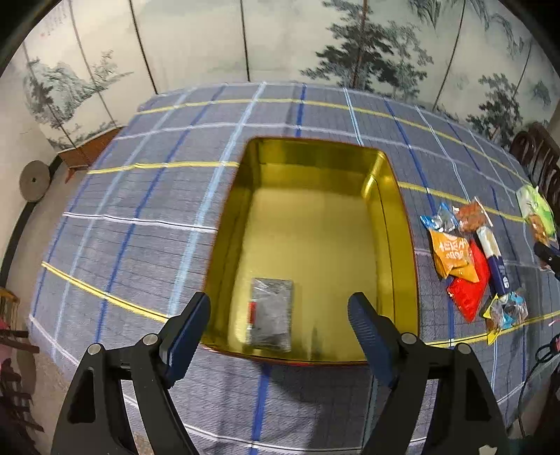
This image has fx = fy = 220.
What is the camera-frame offset (left/right, up/down, forward/back) of the small dark grey packet at [271, 313] relative to the large gold-lined tin at [315, 154]?
Left by 5.2 cm; down by 16.7 cm; back by 9.4 cm
With an aperture of 1.8 cm, is the gripper wide enough for the small dark grey packet at [271, 313]?
No
